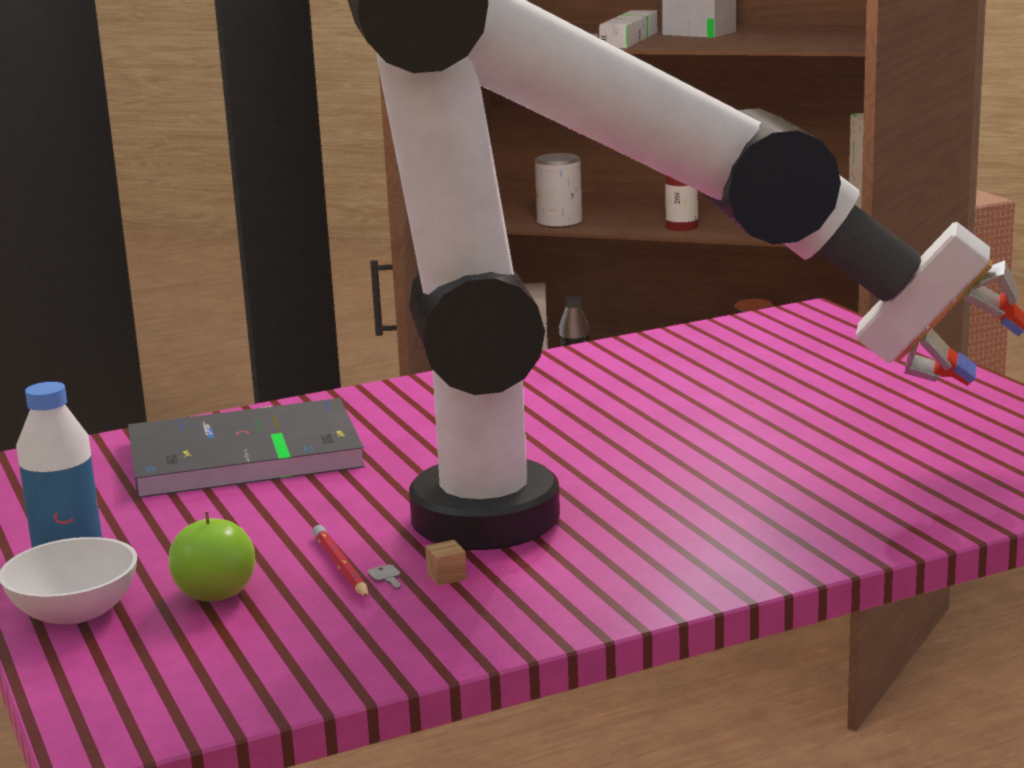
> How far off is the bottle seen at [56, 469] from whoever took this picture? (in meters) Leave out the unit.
1.32
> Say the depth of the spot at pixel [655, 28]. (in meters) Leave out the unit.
2.74
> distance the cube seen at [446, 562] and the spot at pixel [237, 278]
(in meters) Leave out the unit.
3.56
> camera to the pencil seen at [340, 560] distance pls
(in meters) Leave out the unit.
1.32
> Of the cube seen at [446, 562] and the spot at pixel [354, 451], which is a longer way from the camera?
spot at pixel [354, 451]
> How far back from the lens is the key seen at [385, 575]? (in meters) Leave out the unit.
1.31
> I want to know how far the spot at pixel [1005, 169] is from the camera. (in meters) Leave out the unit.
4.36
